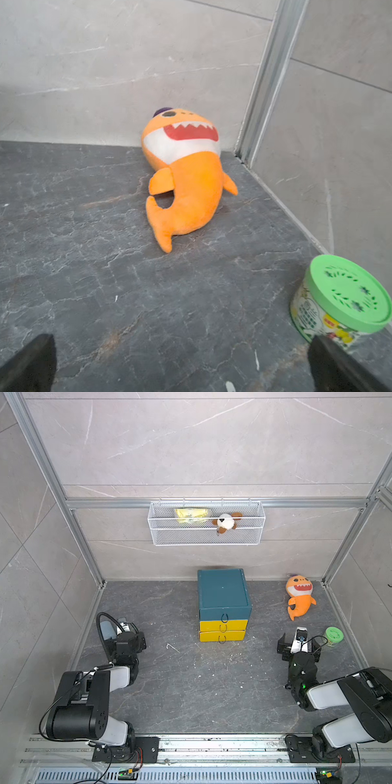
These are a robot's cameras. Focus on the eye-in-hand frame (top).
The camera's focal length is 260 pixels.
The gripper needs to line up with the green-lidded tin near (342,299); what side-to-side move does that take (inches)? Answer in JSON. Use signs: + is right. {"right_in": 4.9}
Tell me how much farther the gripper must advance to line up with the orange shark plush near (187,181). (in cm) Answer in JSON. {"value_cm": 23.8}
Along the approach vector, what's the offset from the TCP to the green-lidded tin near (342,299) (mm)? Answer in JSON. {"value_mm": 99}
